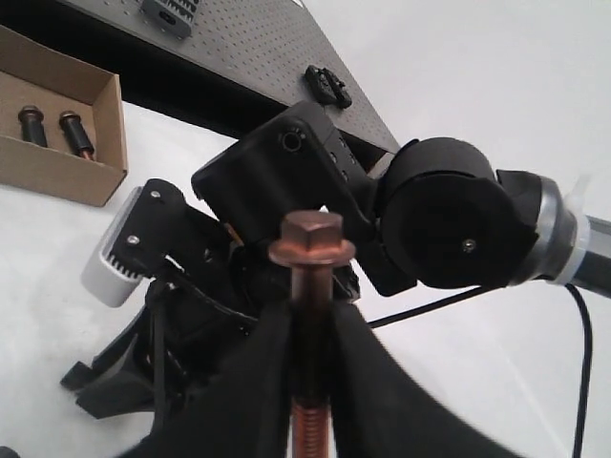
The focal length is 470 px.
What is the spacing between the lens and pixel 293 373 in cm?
10.8

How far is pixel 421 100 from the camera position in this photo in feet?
3.372

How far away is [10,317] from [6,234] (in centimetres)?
7.1

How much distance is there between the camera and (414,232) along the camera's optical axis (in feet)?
0.765

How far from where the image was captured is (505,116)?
0.885 metres

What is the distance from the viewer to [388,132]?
1067 mm

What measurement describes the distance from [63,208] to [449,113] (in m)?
0.782

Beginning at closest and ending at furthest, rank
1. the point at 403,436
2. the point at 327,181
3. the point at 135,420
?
the point at 403,436
the point at 327,181
the point at 135,420

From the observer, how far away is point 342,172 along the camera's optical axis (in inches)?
9.52

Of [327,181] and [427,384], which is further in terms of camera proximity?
[427,384]

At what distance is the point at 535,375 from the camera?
0.779 m

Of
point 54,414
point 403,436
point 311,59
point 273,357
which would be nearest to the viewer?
point 403,436

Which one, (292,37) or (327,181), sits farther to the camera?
(292,37)

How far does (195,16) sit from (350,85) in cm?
50.5

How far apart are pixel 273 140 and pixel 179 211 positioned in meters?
0.070

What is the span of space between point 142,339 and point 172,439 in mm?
222

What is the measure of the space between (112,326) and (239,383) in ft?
1.062

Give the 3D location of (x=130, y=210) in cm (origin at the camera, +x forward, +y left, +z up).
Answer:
(23.0, 8.6, -0.1)

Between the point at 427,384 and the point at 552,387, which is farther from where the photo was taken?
the point at 552,387

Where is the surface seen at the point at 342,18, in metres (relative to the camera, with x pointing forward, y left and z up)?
(1.236, -0.094, 0.497)

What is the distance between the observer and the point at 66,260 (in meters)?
0.378

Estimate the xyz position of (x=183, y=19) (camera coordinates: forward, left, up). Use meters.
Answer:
(0.646, 0.167, 0.258)

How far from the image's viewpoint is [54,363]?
1.050 feet
